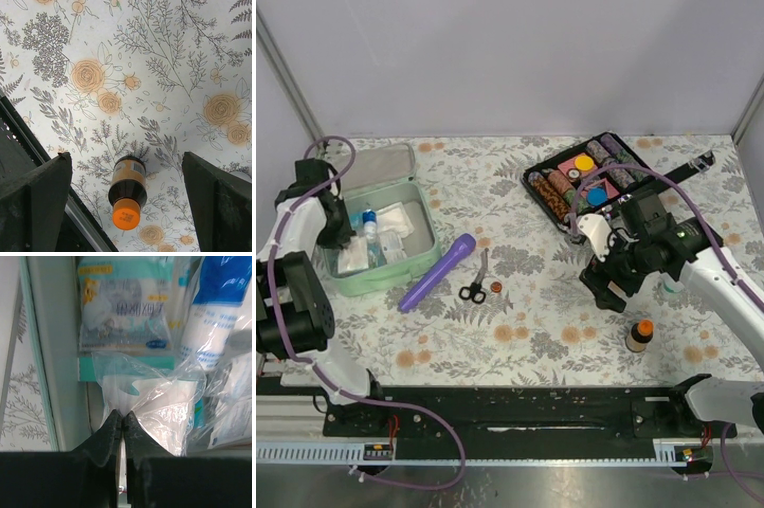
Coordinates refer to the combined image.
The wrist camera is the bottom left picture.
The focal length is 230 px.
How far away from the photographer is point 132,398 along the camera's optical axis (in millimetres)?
143

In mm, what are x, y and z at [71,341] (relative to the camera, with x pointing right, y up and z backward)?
(-40, 29, -165)

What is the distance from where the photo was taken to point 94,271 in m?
0.158

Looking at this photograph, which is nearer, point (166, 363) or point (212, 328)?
point (212, 328)

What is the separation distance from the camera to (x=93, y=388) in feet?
0.704

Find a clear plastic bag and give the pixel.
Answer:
(165, 402)

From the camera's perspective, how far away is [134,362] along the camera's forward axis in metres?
0.162

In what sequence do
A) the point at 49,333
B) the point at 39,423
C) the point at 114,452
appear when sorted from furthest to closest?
the point at 39,423, the point at 49,333, the point at 114,452

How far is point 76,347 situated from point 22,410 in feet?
0.366

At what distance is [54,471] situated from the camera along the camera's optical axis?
1.26 inches

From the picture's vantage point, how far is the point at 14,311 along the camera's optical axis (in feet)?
0.688

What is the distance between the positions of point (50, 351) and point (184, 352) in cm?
8.7

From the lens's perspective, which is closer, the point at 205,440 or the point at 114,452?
the point at 114,452

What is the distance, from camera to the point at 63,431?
152 mm

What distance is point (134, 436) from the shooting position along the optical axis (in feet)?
0.308

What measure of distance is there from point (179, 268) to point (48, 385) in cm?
11.5

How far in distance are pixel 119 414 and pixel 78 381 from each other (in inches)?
2.64

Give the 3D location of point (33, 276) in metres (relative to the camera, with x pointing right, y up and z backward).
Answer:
(-0.046, 0.052, -0.111)
